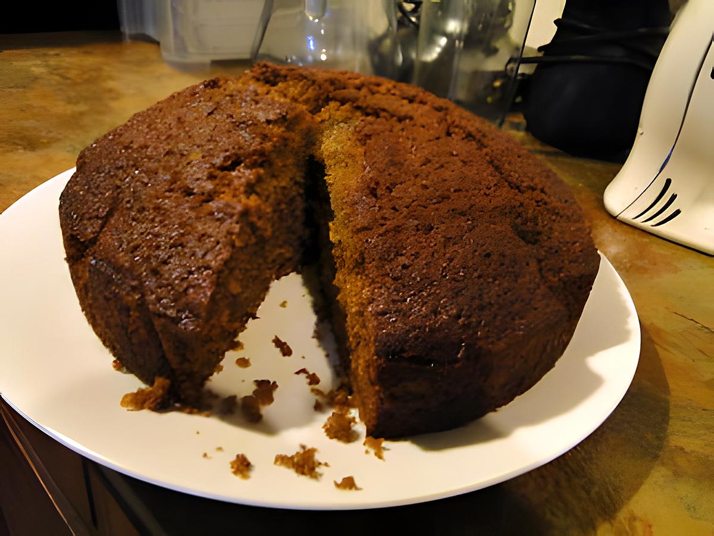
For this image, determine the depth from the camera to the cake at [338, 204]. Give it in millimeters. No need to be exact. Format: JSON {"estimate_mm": 348}
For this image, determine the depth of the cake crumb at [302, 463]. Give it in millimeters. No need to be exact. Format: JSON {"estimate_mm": 288}
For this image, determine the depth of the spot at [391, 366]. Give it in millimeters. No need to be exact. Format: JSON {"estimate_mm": 304}
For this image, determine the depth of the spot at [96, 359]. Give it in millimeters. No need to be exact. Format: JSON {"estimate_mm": 328}
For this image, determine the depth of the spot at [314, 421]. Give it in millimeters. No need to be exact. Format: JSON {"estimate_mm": 323}
